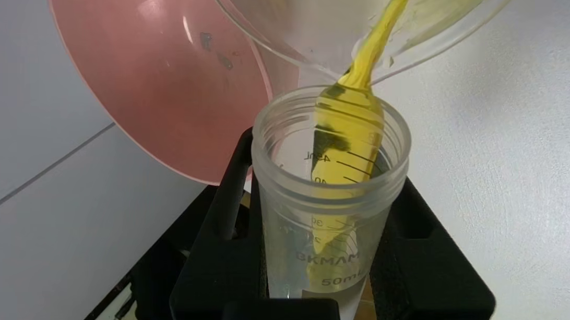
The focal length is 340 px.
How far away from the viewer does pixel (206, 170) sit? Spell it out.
Nine inches
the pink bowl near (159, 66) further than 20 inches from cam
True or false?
False
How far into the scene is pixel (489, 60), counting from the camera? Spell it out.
Six inches
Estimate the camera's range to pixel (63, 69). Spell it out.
Eleven inches
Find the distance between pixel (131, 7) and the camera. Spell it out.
Eight inches
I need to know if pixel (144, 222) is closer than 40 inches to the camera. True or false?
True
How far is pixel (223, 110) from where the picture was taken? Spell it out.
Ten inches
